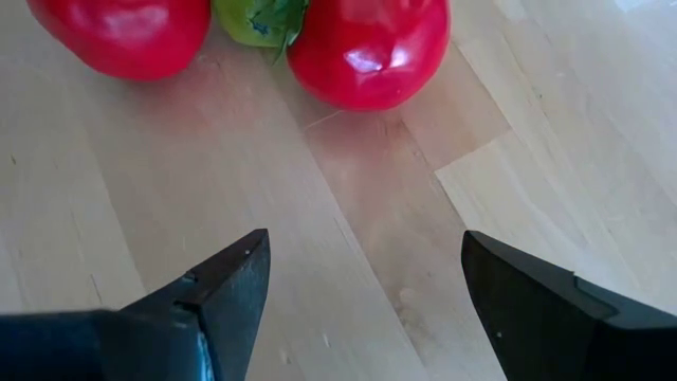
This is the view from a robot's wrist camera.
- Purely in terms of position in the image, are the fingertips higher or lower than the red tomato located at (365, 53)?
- Lower.
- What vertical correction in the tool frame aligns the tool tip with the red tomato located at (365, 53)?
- 5.9 cm up.
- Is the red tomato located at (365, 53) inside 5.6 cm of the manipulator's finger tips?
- No.
